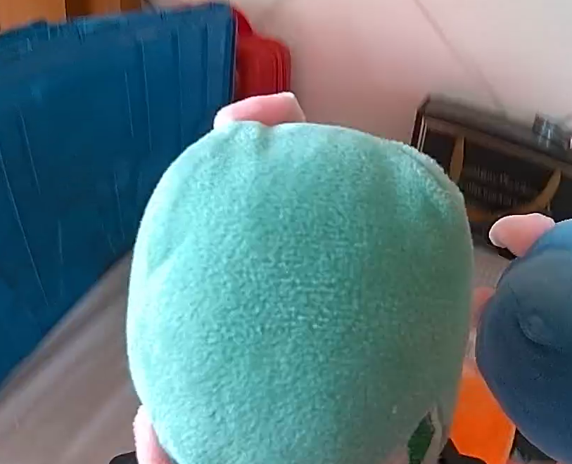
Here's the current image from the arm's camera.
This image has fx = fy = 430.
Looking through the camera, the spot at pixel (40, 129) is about 30.9 centimeters away.
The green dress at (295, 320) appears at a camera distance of 7.3 centimeters.
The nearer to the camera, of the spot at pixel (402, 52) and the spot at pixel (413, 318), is the spot at pixel (413, 318).
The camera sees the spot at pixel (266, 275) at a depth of 7.5 centimeters.
